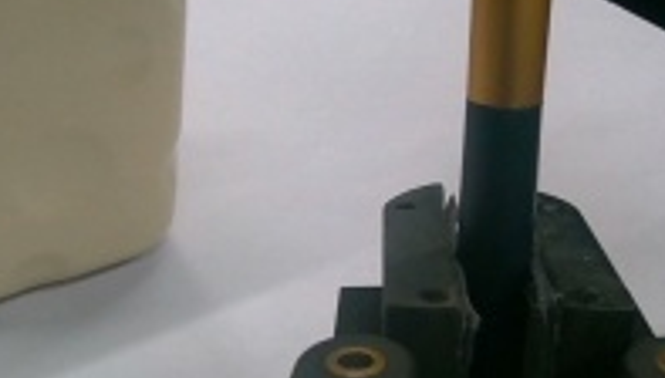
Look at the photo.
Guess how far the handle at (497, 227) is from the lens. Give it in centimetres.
8.5 cm from the camera.

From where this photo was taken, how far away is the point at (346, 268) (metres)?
Estimated at 0.258 m.

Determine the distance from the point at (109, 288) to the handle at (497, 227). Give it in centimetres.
Just about 17.4 cm.

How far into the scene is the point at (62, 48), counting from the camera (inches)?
Estimated at 7.1 in.

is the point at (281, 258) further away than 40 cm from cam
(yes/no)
no

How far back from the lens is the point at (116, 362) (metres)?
Somewhere near 0.211 m.

